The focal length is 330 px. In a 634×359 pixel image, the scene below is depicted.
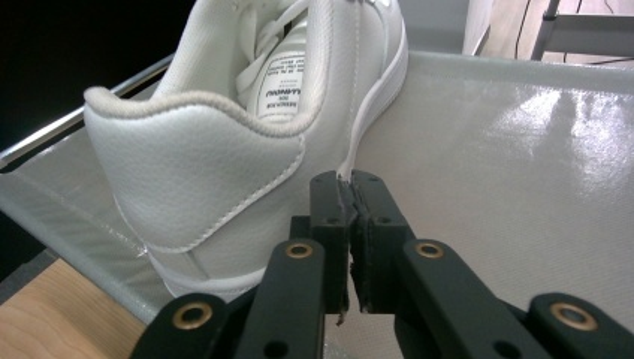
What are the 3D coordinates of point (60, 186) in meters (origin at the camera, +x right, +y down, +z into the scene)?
(-0.178, 0.005, 0.224)

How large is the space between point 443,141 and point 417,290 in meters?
0.158

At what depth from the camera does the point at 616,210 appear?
0.485ft

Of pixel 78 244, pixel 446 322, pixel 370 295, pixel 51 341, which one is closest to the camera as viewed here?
pixel 446 322

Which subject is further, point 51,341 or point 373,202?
point 51,341

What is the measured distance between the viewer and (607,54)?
4.090 ft

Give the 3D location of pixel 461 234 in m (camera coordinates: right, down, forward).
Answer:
(0.070, 0.027, 0.156)

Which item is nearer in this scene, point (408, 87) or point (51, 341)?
point (408, 87)

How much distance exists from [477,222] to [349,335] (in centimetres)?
8.9

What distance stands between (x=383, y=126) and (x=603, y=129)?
0.403 ft

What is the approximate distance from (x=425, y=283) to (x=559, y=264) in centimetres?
11.4

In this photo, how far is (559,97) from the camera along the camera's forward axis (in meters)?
0.206

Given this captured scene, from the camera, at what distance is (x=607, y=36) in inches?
47.71

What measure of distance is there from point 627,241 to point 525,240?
3.8 centimetres

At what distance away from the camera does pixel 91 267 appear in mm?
161

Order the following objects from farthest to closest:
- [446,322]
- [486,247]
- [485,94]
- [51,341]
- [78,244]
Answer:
[51,341] → [485,94] → [78,244] → [486,247] → [446,322]

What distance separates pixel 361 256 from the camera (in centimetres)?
8.2

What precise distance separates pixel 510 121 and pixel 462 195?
69 millimetres

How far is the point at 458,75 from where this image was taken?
0.240 meters

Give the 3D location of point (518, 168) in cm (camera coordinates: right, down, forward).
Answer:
(11.0, -0.6, 17.6)

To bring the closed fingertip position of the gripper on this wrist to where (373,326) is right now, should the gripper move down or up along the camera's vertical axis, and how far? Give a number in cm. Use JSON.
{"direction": "down", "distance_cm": 4.4}

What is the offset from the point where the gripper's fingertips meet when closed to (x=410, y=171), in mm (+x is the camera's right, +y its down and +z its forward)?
(46, -11, 78)

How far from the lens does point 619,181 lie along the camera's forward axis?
157mm

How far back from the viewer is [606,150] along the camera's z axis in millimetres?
172

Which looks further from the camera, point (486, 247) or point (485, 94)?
point (485, 94)

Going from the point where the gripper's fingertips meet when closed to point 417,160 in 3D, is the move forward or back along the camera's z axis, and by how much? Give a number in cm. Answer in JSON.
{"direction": "forward", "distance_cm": 8.2}

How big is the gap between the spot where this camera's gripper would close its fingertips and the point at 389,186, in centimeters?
8.1
